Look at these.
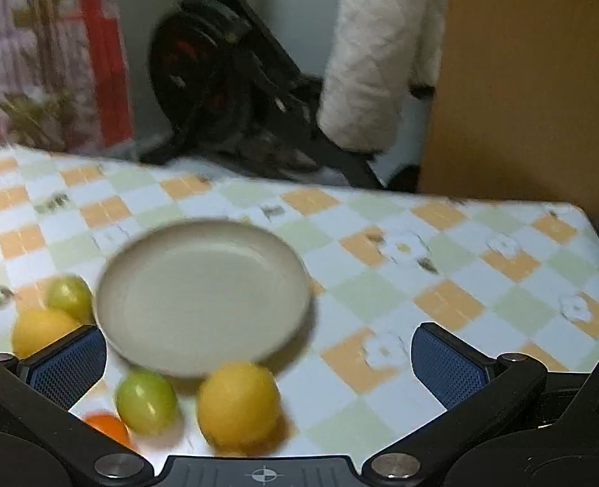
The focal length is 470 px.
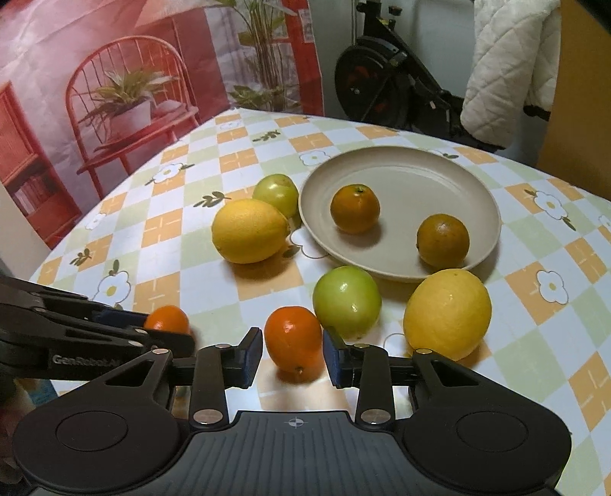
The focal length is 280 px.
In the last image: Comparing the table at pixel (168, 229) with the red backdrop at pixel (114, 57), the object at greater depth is the red backdrop.
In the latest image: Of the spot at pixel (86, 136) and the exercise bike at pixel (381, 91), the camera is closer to the spot at pixel (86, 136).
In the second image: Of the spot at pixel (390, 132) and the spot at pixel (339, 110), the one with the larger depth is the spot at pixel (339, 110).
